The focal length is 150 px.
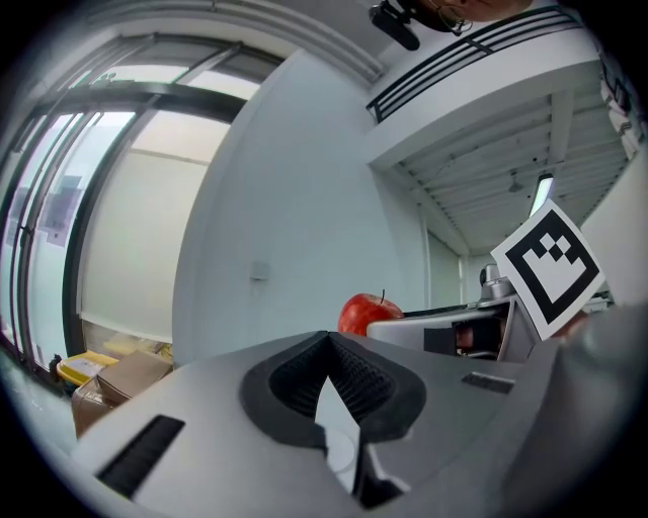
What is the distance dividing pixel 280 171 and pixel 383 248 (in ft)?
3.151

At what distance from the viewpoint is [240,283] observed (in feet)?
2.082

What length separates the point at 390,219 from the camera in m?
1.372

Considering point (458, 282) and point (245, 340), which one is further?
point (458, 282)

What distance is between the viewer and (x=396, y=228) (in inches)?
55.65

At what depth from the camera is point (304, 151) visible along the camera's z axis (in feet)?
3.003

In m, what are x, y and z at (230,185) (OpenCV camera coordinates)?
(-0.472, -0.357, 0.645)

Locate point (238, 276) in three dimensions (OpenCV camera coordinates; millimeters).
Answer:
(-394, 87, 633)

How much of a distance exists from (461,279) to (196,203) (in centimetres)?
586.8

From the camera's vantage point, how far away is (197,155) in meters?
0.789

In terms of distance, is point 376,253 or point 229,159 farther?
point 376,253

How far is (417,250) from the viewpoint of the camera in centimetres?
164.5

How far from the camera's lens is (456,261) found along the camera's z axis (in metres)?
3.584

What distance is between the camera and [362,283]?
104.9 centimetres

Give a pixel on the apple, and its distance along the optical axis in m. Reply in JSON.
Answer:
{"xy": [366, 313], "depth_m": 0.146}

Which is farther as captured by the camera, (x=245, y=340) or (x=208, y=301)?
(x=245, y=340)

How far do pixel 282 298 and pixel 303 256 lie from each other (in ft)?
0.819

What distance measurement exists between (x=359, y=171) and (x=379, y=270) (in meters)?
0.867
